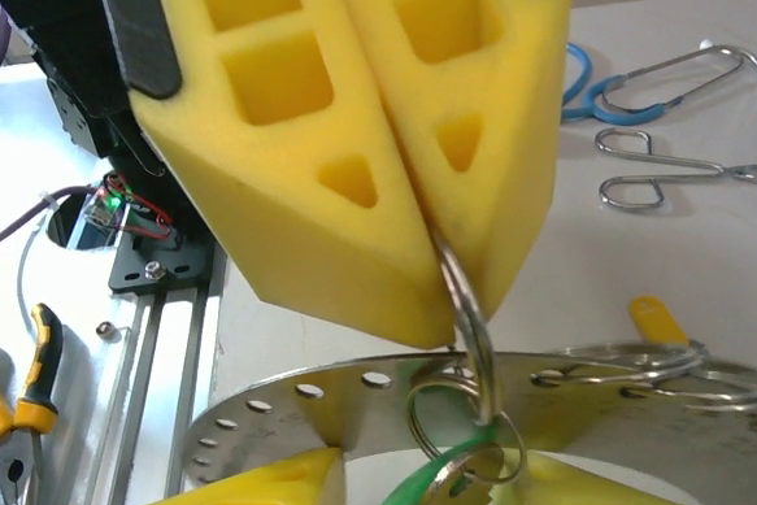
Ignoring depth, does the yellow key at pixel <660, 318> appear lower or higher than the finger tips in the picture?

In the picture, the yellow key at pixel <660, 318> appears higher than the finger tips.

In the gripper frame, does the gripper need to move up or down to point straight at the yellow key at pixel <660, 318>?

You'd move down.

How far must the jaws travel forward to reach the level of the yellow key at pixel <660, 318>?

Close to 20.2 cm.

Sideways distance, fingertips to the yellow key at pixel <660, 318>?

Approximately 14.8 cm to the right.

